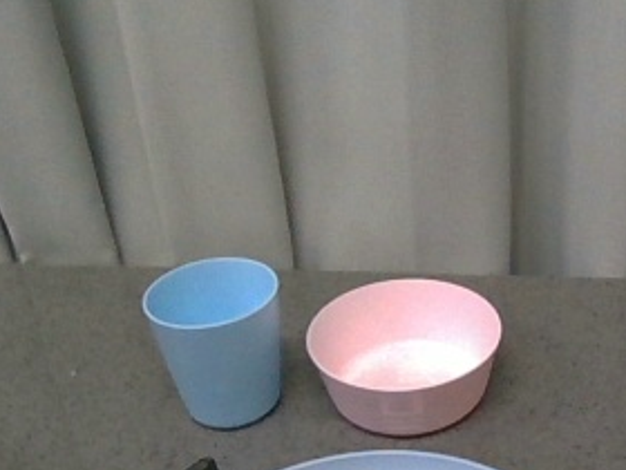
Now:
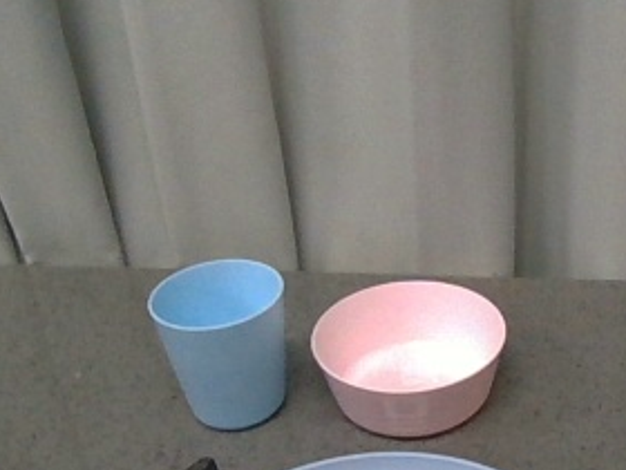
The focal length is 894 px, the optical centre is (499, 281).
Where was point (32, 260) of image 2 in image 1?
[26, 259]
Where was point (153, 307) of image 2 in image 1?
[147, 306]
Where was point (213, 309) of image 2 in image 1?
[208, 308]
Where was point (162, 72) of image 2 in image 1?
[156, 70]
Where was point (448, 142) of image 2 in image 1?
[443, 139]
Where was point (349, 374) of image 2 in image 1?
[344, 372]
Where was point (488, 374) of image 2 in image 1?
[484, 372]
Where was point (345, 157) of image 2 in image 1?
[340, 155]
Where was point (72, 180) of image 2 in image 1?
[67, 178]
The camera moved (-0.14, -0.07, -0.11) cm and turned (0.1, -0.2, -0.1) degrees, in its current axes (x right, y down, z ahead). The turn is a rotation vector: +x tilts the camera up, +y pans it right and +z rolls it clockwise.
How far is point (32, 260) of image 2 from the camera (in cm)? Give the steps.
Match in image 1: (26, 259)
Lens distortion: small
Corrected for the turn = (26, 259) rotated by (-0.1, 0.2, 0.1) degrees = (30, 260)
Disparity in x = 30 - 32 = -2 px, too small to triangulate
Depth ≈ 72.1 cm
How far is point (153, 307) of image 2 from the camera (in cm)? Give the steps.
Match in image 1: (147, 306)
Lens distortion: small
Corrected for the turn = (147, 306) rotated by (-0.1, 0.2, 0.1) degrees = (151, 307)
Disparity in x = 151 - 153 = -2 px, too small to triangulate
Depth ≈ 51.1 cm
